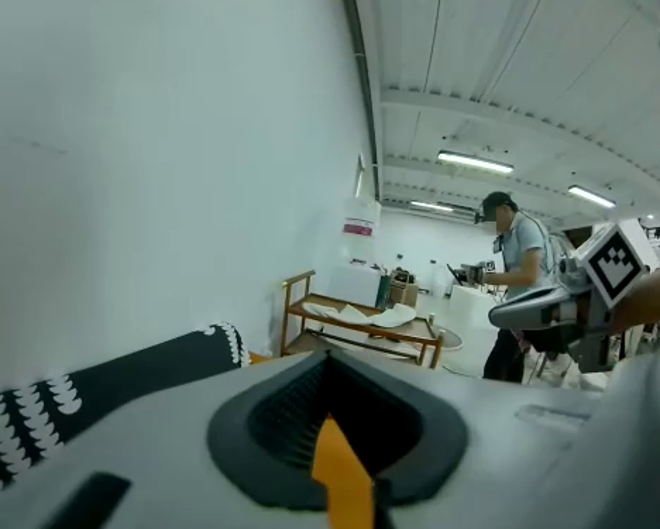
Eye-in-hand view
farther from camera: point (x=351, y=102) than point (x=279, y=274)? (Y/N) Y.
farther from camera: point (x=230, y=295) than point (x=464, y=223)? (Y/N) N.
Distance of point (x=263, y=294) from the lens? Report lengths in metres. 0.882
